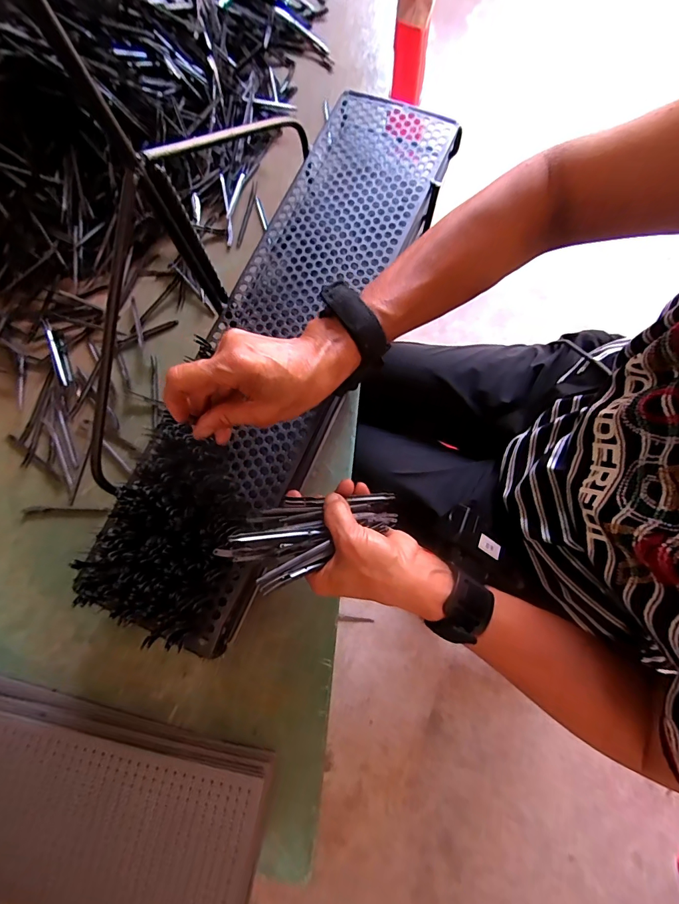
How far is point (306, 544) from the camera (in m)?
0.30
